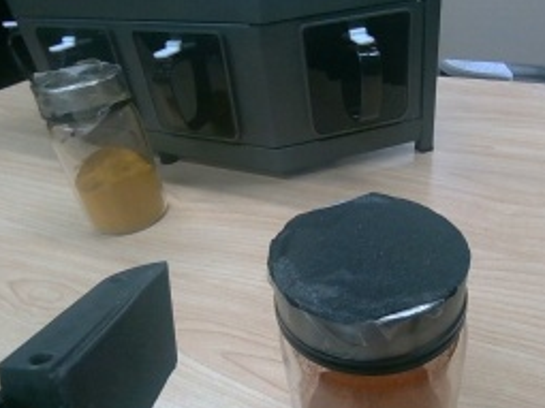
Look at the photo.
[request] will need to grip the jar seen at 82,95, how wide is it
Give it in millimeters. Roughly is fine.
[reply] 52 millimeters
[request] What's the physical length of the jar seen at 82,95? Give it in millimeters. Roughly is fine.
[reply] 108 millimeters
